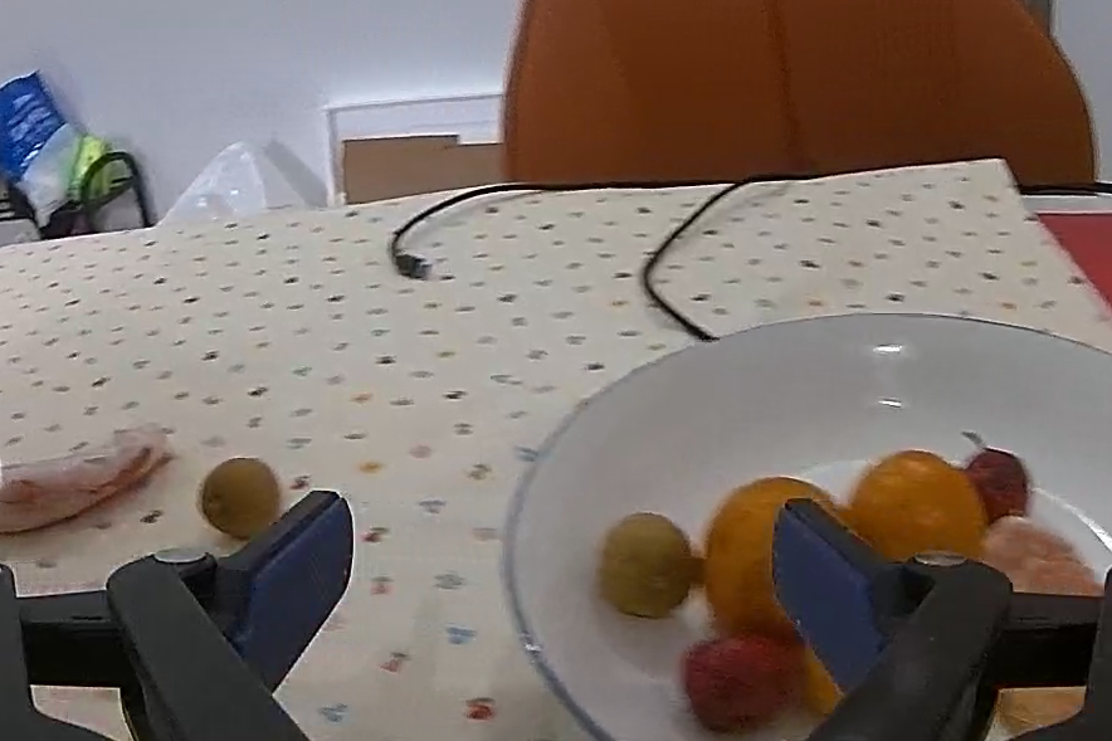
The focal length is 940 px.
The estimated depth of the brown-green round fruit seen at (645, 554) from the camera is 22 centimetres.
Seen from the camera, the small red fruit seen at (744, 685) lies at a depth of 19 centimetres.
